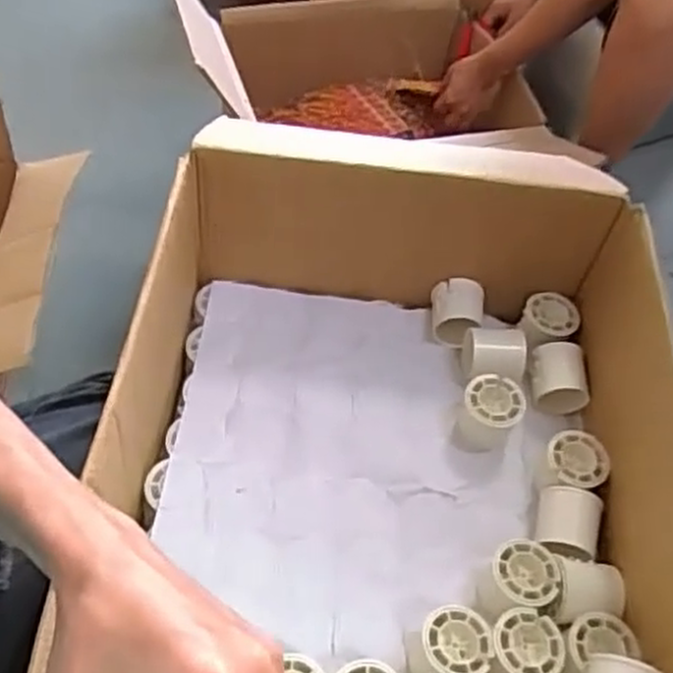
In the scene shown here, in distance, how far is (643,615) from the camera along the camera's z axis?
62.9 centimetres

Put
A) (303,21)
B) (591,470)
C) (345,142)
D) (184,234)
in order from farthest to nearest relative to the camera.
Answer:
(303,21) → (345,142) → (184,234) → (591,470)

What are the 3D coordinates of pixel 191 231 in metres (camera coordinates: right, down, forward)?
(-0.147, -0.106, 0.795)

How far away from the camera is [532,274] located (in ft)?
2.64

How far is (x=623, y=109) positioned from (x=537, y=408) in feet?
1.76

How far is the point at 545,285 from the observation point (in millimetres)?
812

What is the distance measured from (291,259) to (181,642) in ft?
1.88

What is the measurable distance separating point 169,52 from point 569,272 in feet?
3.95

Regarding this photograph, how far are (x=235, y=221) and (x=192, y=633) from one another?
54.5cm

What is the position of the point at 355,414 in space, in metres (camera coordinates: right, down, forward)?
(0.018, 0.075, 0.765)

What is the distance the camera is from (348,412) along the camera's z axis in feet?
2.51

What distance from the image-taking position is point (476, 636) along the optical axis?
1.967 feet

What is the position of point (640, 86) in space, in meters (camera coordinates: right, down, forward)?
(0.405, -0.333, 1.062)

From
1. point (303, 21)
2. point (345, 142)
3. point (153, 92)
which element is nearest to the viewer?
point (345, 142)

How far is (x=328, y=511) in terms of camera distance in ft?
2.28

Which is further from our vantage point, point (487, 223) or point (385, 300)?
point (385, 300)

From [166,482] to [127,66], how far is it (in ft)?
4.37

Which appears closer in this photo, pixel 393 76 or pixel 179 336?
pixel 179 336

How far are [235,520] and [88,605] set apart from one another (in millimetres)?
367

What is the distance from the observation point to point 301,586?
650 mm

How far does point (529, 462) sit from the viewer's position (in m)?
0.75

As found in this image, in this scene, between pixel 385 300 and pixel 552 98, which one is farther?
pixel 552 98

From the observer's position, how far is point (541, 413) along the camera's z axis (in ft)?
2.58
